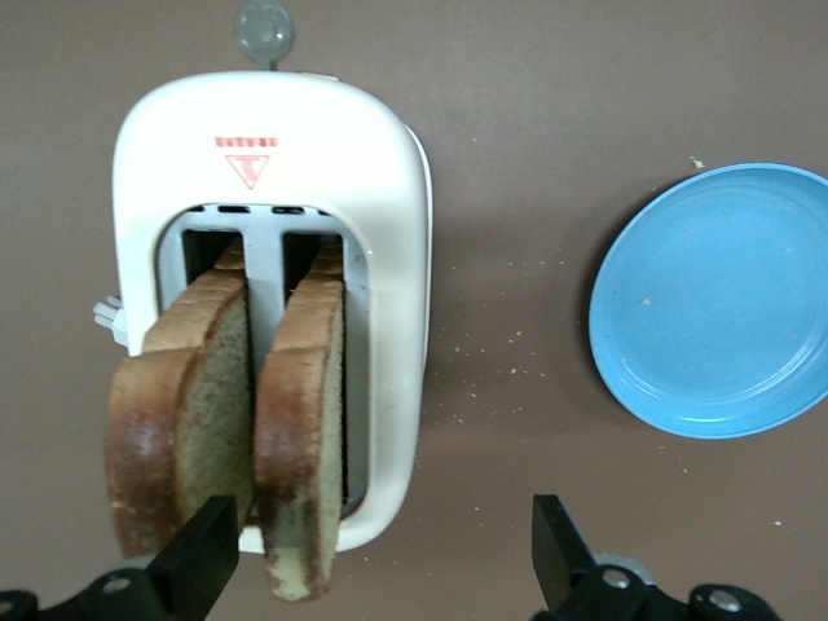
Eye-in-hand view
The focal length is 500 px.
(1) Where does the bread slice near (300, 378) sit laterally compared with the fingertips?
Solution: The off-center distance of the bread slice near (300, 378) from the gripper centerline is 2.5 cm left.
(2) What left-right shift would put the TCP in line with the blue plate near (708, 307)?
Solution: The arm's lateral step to align the jaws with the blue plate is 22.1 cm right.
(3) From the fingertips, how far forward (along the gripper axis) is the blue plate?
Solution: To be level with the blue plate, the gripper must still advance 20.4 cm.
